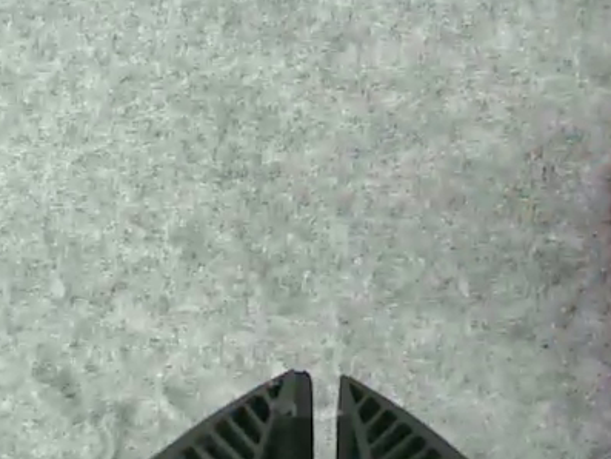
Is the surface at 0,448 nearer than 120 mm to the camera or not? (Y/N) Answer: N.
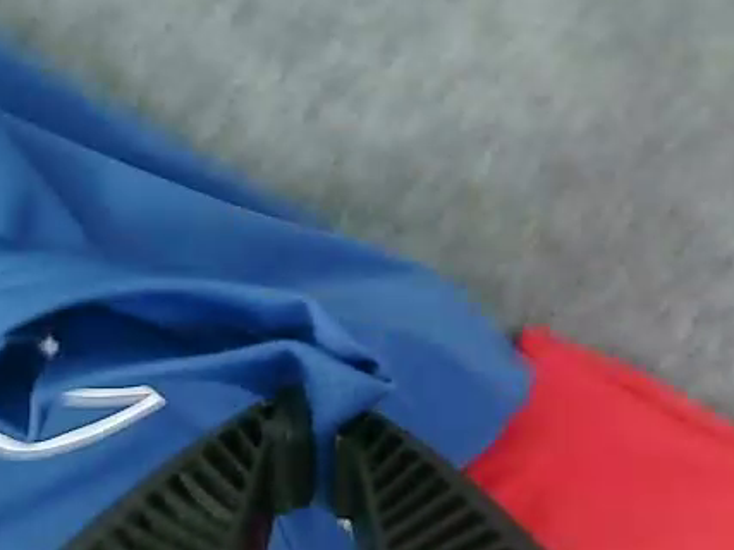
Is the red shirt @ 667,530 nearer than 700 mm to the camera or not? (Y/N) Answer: Y.
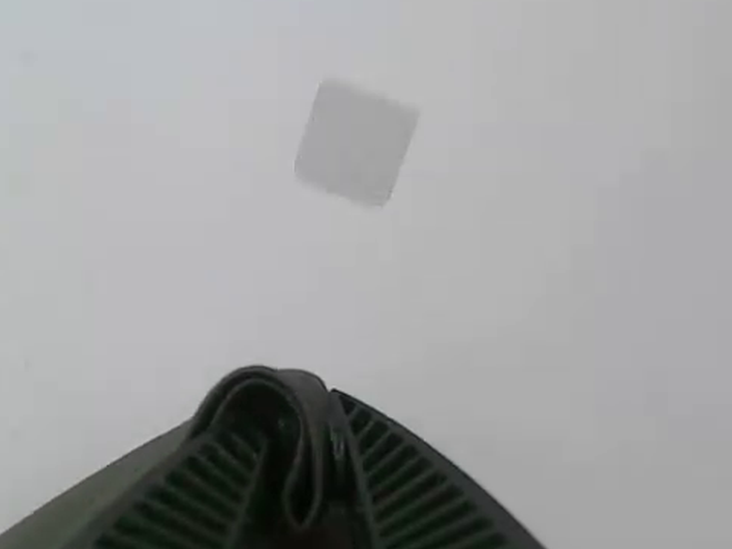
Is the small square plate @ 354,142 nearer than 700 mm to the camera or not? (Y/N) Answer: Y.
